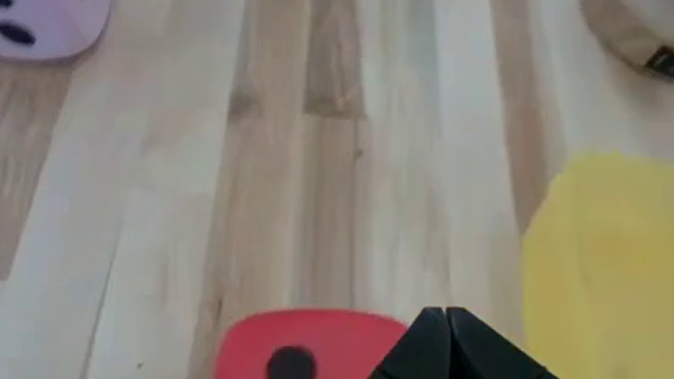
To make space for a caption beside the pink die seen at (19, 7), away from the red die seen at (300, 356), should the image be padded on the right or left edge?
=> left
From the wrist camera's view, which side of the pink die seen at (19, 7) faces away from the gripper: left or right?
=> left
